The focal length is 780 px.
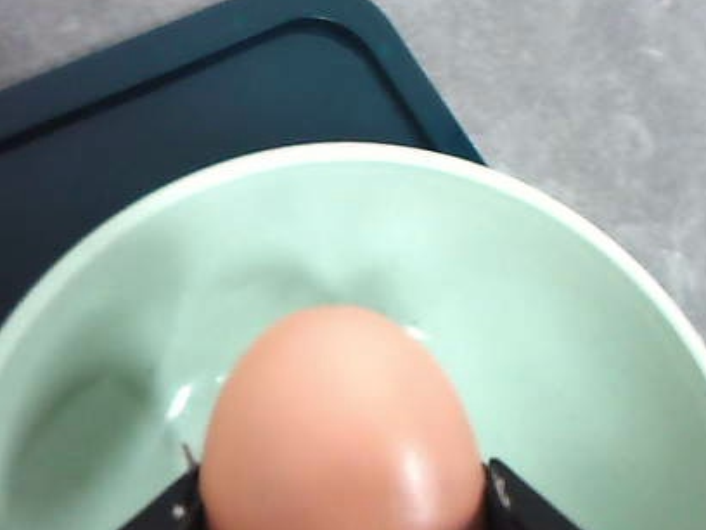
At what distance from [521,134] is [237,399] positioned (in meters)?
0.148

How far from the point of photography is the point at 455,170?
0.486ft

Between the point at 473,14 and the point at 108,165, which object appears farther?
the point at 473,14

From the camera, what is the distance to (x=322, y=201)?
151mm

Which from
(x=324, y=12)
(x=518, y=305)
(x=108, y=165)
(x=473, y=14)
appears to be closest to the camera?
(x=518, y=305)

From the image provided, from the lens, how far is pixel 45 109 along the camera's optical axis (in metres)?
0.193

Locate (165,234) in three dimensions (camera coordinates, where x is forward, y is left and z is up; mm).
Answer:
(139, 33, 5)

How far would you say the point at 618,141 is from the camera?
236 mm

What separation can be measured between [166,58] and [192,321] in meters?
0.079

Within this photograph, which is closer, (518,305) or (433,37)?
(518,305)

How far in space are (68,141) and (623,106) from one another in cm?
15.9

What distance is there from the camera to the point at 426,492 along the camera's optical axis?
0.322ft

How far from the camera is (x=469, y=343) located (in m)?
0.179

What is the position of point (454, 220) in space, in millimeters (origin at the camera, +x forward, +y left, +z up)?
(157, -20, 9)

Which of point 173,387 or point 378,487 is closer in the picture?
point 378,487

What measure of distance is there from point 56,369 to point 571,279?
3.83 inches

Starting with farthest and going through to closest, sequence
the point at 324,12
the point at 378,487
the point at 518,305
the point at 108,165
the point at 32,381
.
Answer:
the point at 324,12
the point at 108,165
the point at 518,305
the point at 32,381
the point at 378,487

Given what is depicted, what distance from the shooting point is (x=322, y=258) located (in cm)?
16.3

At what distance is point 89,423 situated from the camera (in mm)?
152

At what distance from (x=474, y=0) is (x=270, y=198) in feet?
0.419

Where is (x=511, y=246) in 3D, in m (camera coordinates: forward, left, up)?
(0.157, -0.032, 0.004)

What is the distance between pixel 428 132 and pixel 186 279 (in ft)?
0.303

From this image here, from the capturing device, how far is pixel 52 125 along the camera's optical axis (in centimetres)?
19.5
